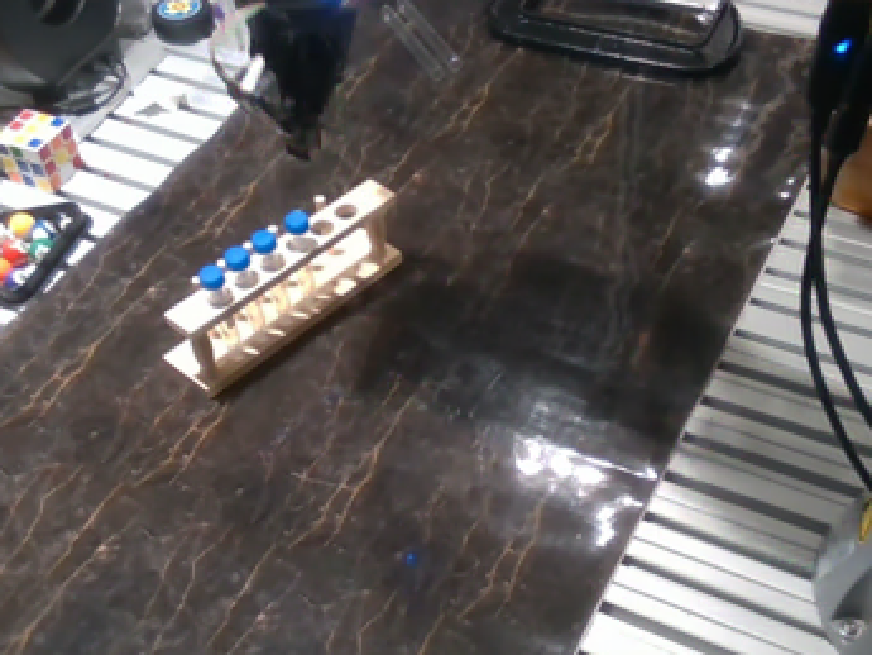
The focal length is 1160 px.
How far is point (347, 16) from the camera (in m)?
0.863
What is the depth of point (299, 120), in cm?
86.4
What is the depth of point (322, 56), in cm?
84.4
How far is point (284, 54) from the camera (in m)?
0.811
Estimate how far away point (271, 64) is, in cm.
80.6
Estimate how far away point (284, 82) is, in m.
0.848
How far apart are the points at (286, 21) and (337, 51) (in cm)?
9.4
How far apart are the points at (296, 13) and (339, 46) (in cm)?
9.5
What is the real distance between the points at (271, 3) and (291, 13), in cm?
1.5
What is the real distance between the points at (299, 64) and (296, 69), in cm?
0.6
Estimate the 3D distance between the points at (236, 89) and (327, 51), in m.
0.080
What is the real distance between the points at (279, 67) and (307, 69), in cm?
2.7
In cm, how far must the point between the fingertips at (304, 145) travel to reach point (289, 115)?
6.2
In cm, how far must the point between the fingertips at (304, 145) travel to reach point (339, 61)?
7.1
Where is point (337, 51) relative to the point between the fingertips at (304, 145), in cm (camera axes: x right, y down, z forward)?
3.0, -6.2, -3.7
